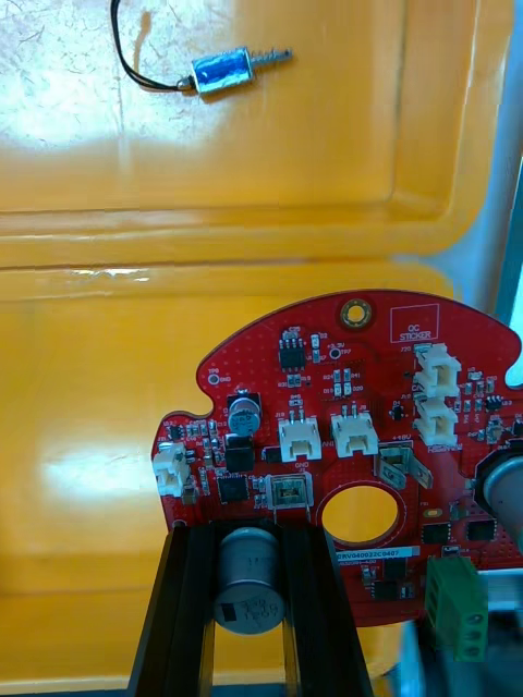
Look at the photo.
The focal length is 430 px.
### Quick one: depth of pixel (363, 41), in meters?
0.223 meters

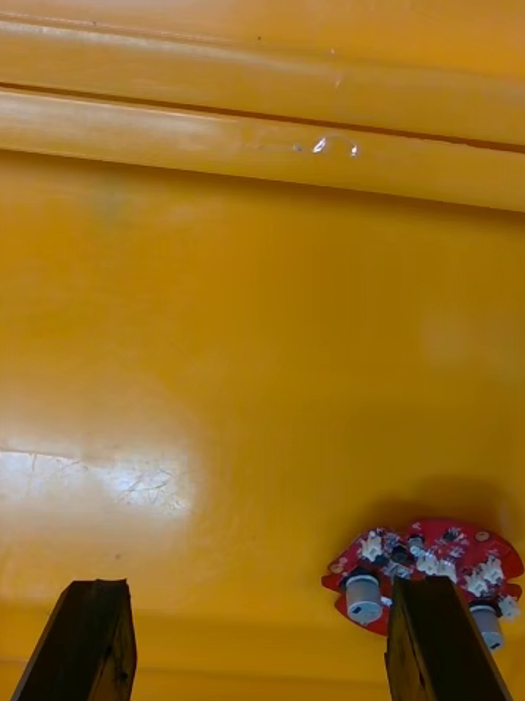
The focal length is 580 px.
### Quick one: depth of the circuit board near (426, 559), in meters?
0.265 meters

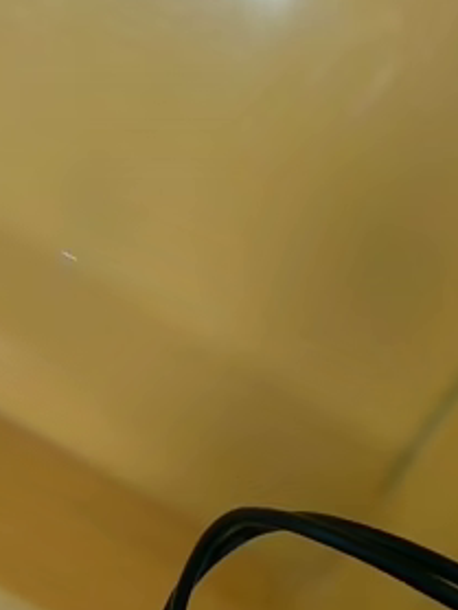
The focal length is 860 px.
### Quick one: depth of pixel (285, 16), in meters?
0.224 meters

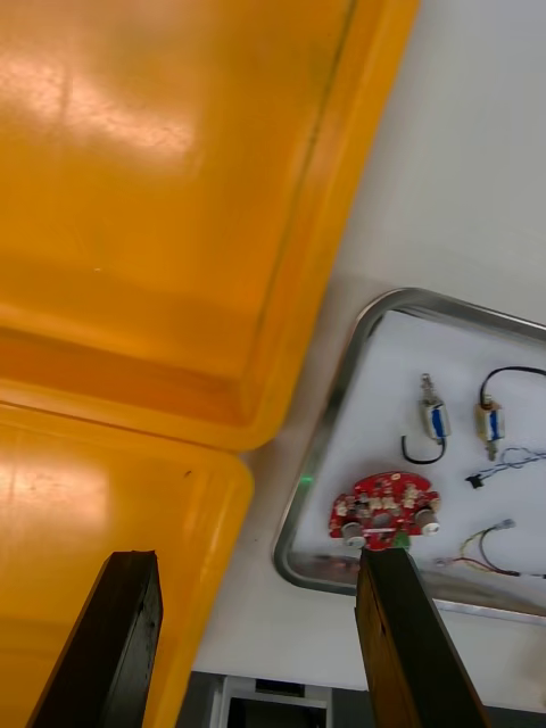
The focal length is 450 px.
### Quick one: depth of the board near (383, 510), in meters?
0.368 meters

